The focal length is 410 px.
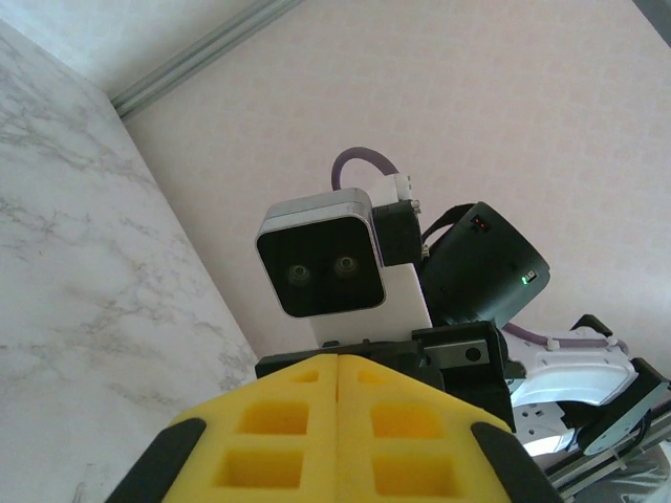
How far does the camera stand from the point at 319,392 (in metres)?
0.074

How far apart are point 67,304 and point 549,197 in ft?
2.480

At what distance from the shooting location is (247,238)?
2.595 feet

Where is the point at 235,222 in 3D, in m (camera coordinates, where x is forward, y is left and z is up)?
(0.797, 0.192, 0.053)

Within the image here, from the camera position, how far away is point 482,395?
165mm

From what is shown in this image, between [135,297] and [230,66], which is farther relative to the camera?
[230,66]

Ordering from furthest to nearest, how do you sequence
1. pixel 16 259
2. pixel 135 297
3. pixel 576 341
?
pixel 135 297
pixel 576 341
pixel 16 259

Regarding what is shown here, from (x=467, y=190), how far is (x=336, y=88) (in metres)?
0.321

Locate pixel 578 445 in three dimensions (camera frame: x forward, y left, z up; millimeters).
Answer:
(416, -250, -201)

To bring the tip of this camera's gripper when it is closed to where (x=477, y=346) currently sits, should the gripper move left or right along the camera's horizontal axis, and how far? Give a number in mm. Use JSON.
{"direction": "right", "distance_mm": 57}

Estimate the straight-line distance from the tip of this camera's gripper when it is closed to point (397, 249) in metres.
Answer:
0.068

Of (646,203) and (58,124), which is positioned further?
(646,203)

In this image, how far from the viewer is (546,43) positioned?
77.0cm

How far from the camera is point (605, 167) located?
742 mm

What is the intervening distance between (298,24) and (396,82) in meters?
0.234

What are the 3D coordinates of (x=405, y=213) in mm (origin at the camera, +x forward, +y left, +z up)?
(147, -25, 13)

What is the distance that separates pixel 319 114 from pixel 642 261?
2.134ft

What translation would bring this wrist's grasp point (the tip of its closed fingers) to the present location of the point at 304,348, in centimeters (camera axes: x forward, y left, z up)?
(66.5, 5.6, -15.3)

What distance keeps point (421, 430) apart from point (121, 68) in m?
0.890

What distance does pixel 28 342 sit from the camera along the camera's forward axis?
1.009 feet

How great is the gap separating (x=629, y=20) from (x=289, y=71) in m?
0.644

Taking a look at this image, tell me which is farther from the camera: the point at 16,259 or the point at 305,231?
the point at 16,259

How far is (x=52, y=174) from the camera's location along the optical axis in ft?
1.531

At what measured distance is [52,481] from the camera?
26.3cm

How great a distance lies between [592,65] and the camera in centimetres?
75.8

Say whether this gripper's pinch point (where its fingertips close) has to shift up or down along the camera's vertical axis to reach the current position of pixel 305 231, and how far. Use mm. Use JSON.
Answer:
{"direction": "up", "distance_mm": 36}

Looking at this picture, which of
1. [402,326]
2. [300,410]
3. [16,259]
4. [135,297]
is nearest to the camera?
[300,410]
